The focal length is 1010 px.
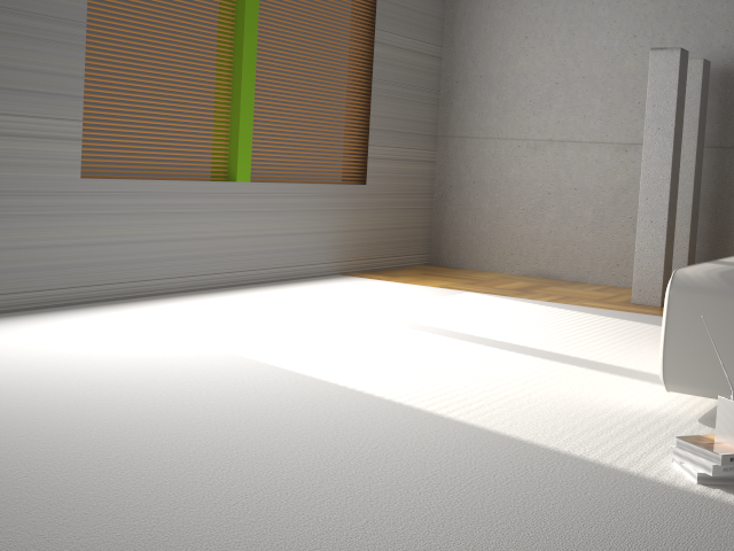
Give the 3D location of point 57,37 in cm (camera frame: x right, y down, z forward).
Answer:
(-155, -119, 504)

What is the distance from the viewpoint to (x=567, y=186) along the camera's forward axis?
792 cm

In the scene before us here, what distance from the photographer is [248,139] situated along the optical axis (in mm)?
6391

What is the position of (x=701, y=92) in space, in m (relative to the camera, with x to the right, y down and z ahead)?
(2.33, -1.27, 6.99)

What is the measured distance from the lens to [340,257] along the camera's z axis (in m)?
7.44

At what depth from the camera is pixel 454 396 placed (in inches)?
147

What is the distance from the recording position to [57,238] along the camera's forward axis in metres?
5.19

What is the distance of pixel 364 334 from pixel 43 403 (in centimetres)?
195

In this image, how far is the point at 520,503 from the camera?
2587mm

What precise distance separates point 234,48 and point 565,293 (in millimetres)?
2834

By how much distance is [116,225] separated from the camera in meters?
5.52

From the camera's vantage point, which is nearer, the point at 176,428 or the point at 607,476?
the point at 607,476

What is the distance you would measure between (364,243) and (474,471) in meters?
4.94

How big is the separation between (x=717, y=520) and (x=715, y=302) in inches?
44.5

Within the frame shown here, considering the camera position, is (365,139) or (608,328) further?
(365,139)

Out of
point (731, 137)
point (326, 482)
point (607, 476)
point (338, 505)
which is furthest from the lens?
point (731, 137)

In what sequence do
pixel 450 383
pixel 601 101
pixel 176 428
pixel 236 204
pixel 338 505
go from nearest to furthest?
pixel 338 505 → pixel 176 428 → pixel 450 383 → pixel 236 204 → pixel 601 101

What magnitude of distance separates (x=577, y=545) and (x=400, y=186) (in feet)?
19.4

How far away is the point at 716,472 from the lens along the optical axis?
2.80 m

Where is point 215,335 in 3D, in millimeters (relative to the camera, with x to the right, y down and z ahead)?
(-699, 275, 4690)

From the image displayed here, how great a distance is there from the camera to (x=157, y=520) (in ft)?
7.64

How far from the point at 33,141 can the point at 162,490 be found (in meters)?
2.96

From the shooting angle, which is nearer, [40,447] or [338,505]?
[338,505]
